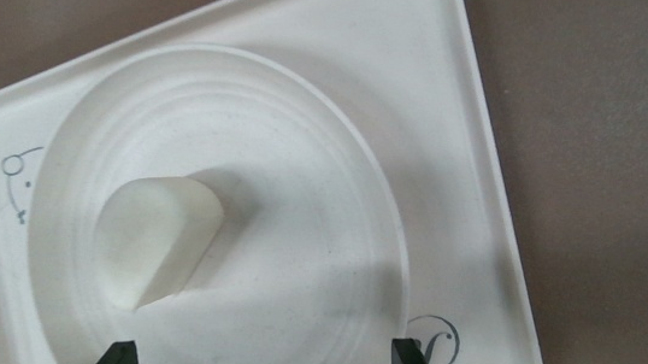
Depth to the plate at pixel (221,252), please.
about 22.9 cm

